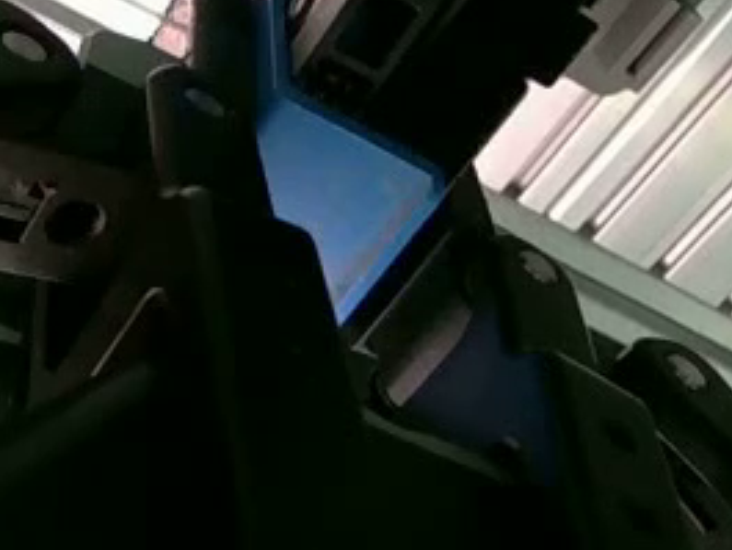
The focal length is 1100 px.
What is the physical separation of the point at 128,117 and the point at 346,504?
54 millimetres

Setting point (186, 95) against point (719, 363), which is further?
point (719, 363)

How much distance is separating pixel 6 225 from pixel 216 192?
0.082ft

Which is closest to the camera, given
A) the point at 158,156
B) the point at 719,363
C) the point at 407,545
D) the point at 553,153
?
the point at 407,545

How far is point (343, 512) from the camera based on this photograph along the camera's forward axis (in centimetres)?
7.6

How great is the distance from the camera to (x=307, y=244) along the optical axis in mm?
97

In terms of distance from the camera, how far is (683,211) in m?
0.476

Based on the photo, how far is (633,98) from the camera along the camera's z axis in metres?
0.442

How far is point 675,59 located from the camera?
1.420ft

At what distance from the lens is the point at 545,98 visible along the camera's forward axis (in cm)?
43.9

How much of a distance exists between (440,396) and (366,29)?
0.042m

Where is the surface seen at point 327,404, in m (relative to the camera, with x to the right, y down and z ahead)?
(-0.003, 0.010, 0.083)

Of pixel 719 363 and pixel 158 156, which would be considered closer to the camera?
pixel 158 156

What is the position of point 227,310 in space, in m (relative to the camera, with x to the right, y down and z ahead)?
(-0.011, 0.003, 0.085)

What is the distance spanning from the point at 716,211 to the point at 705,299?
0.047 metres

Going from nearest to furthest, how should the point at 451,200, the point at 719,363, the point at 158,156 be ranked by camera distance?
the point at 158,156, the point at 451,200, the point at 719,363

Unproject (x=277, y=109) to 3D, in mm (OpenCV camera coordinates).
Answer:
(-10, -19, 127)

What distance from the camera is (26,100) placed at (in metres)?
0.102

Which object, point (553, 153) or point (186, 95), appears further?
point (553, 153)

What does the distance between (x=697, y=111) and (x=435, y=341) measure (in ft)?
1.144

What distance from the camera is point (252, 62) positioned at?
0.133 meters

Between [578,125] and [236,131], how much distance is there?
0.354 meters

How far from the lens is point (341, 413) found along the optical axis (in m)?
0.084
